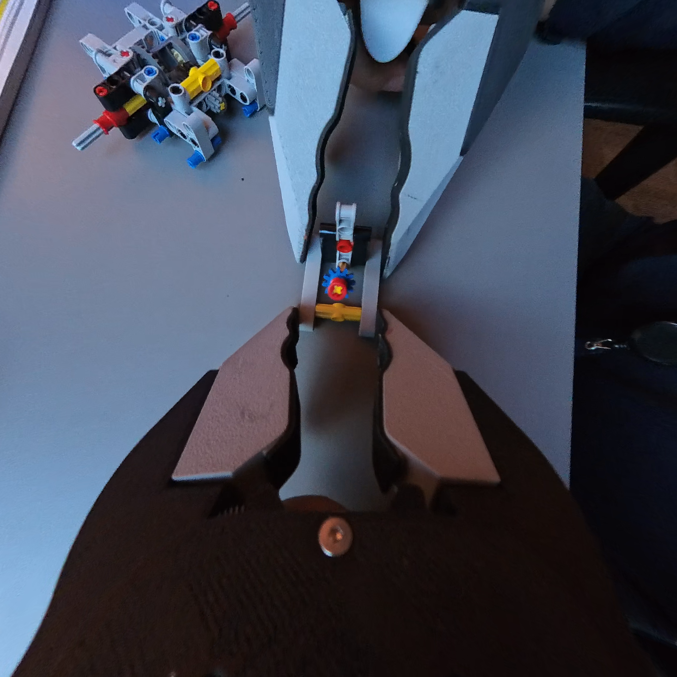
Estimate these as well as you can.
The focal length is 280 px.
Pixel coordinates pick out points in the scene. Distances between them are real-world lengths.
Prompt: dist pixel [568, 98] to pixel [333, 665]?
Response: Looks like 0.304m.

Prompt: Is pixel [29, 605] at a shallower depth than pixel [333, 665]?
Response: no

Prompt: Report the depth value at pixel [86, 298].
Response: Roughly 0.148m from the viewpoint.

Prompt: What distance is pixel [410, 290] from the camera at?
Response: Estimated at 0.162m.

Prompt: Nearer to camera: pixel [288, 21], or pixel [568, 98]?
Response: Going with pixel [288, 21].

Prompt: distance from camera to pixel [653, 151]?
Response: Its depth is about 0.300m.

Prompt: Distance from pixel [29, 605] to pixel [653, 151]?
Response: I'd say 0.590m.

